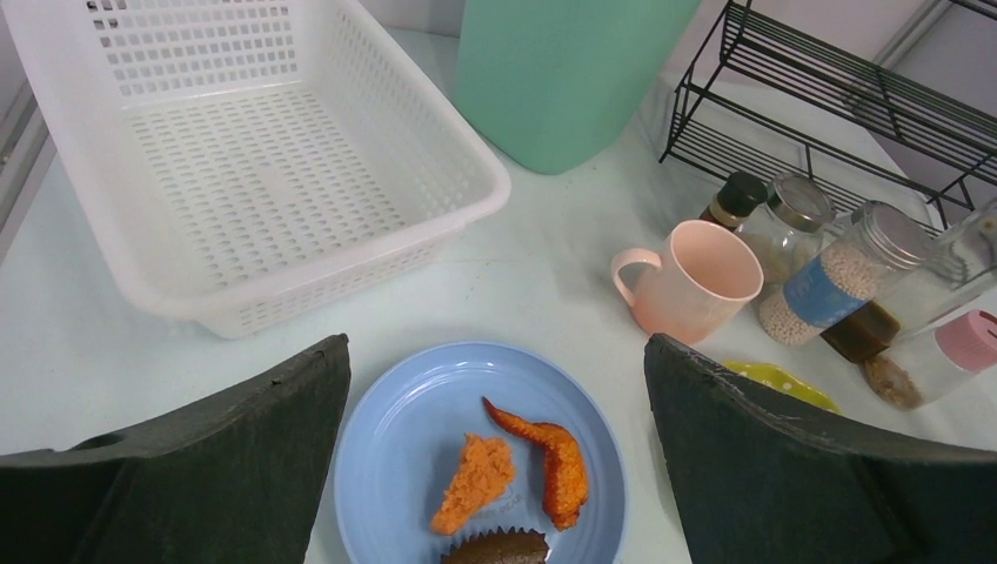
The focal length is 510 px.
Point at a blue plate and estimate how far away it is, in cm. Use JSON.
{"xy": [416, 411], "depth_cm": 36.7}
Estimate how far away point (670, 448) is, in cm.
12.7
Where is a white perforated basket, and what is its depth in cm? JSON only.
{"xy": [281, 169], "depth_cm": 47.2}
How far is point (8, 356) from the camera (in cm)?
32.6
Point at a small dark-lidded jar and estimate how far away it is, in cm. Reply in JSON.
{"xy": [742, 194], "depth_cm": 47.5}
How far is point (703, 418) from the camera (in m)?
0.11
